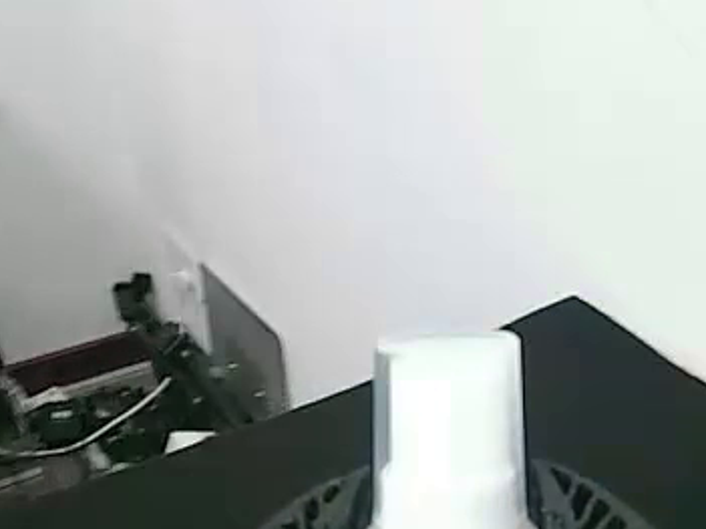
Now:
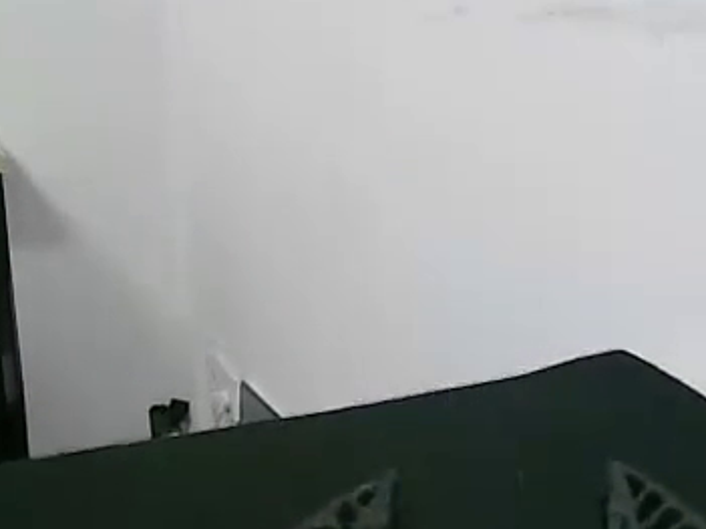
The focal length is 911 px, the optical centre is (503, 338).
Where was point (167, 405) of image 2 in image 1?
[130, 281]
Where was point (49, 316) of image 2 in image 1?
out of view
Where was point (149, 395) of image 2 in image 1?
[111, 272]
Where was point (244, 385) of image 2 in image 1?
[204, 268]
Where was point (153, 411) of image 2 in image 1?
[117, 289]
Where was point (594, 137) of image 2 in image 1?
[534, 62]
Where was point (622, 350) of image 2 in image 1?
[575, 297]
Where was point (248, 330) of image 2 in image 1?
[198, 216]
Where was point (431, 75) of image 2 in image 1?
out of view
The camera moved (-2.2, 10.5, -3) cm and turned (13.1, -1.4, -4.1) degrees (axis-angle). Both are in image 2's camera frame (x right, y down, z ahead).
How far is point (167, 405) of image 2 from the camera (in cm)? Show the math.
In image 1: (130, 281)
Lens distortion: small
With the camera's turn undone = (130, 281) rotated by (-13.1, 1.4, 4.1) degrees = (150, 464)
Shift in y = 464 - 405 = 59 px
Pixels from centre = 464 - 338 = 126 px
Depth = (focal length · move down - pixels from centre · move ahead) / shift = (911 · 10.5 - 126 · (-3)) / 59 = (9565.5 - (-378)) / 59 = 9943.5 / 59 = 168.5 cm
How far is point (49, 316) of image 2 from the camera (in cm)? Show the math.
In image 1: out of view, so can't triangulate
Depth by eye ≈ 163.7 cm
